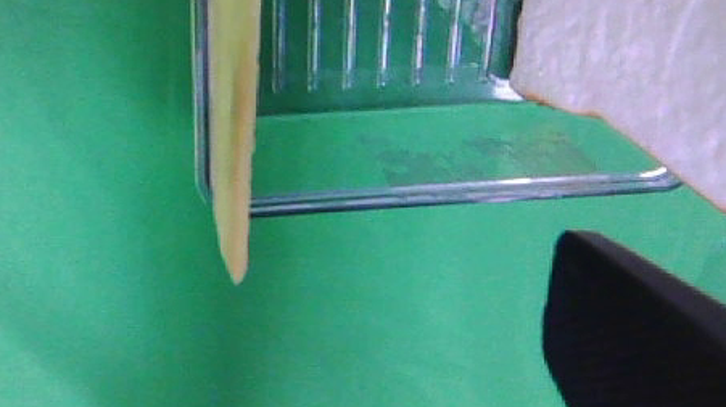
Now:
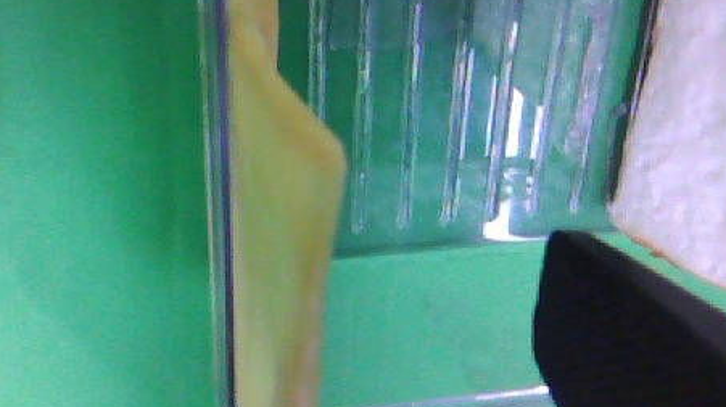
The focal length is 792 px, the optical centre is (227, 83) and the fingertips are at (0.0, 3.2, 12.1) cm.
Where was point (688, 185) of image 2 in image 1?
[558, 42]
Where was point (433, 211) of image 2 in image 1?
[370, 76]
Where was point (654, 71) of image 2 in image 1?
out of view
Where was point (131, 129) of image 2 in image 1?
out of view
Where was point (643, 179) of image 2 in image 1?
[530, 46]
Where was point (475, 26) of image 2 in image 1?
out of view
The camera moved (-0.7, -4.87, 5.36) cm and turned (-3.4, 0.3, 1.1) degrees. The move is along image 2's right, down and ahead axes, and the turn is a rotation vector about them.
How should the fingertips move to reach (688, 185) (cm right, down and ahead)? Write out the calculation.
Same point in image 1: (558, 42)
Lens distortion: small
With the camera's turn undone = (558, 42) rotated by (3.4, -0.3, -1.1) degrees = (554, -12)
Parallax in y = -12 - 185 = -197 px
Pixels from centre = -12 - 83 = -95 px
Depth = (focal length * move down - pixels from centre * move ahead) / parallax = (792 * (-4.87) - (-95) * 5.36) / (-197) = (-3857.04 - (-509.2)) / (-197) = -3347.84 / (-197) = 17.0 cm
Right of the camera = (x - centre x) * depth / focal length = (688 - 227) * 17.0 / 792 = 9.9 cm
Down from the camera = (y - centre y) * depth / focal length = (185 - 83) * 17.0 / 792 = 2.2 cm
From the fingertips = (right, down, depth) - fingertips = (9.9, 2.2, 17.0) - (0.0, 3.2, 12.1) = (9.9, -1.0, 4.9) cm
If I closed now, would that point be between the fingertips? no
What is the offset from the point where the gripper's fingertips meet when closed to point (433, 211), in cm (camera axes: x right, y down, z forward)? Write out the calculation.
Same point in image 1: (370, 76)
Lens distortion: small
With the camera's turn undone = (370, 76) rotated by (3.4, -0.3, -1.1) degrees = (365, 26)
Parallax in y = 26 - 211 = -185 px
Pixels from centre = 26 - 83 = -57 px
Depth = (focal length * move down - pixels from centre * move ahead) / parallax = (792 * (-4.87) - (-57) * 5.36) / (-185) = (-3857.04 - (-305.52)) / (-185) = -3551.52 / (-185) = 19.2 cm
Right of the camera = (x - centre x) * depth / focal length = (433 - 227) * 19.2 / 792 = 5.0 cm
Down from the camera = (y - centre y) * depth / focal length = (211 - 83) * 19.2 / 792 = 3.1 cm
From the fingertips = (right, down, depth) - fingertips = (5.0, 3.1, 19.2) - (0.0, 3.2, 12.1) = (5.0, -0.1, 7.1) cm
If I closed now, would that point be between the fingertips? no
